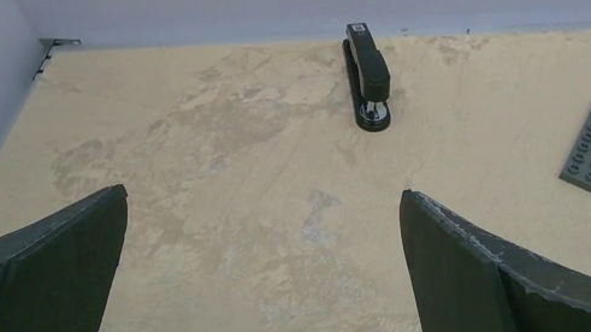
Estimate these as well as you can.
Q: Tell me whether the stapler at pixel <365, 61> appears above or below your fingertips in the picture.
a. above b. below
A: a.
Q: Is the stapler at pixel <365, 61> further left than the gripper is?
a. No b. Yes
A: a.
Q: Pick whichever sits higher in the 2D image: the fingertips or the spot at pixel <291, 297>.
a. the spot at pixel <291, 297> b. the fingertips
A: b.
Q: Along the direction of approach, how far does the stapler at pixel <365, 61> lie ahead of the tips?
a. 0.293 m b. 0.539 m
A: a.
